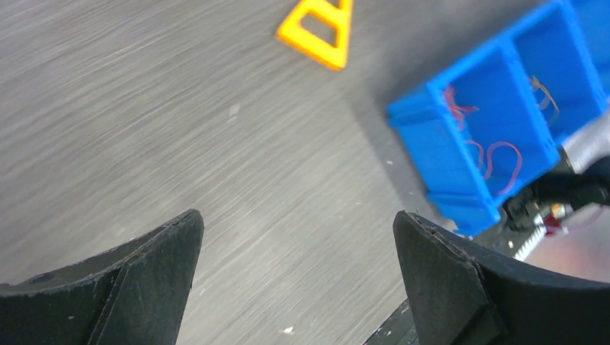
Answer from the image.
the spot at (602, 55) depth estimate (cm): 59.5
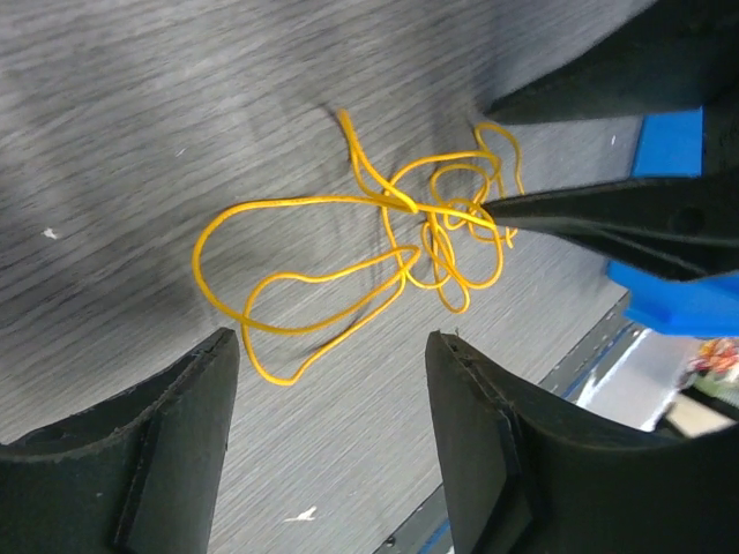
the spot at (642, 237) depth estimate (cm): 17.3
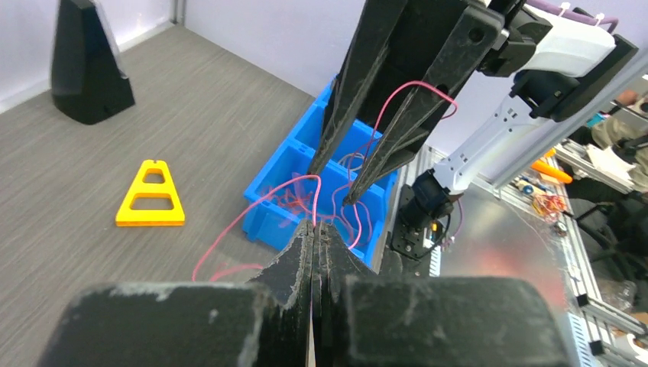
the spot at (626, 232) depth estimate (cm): 224.8
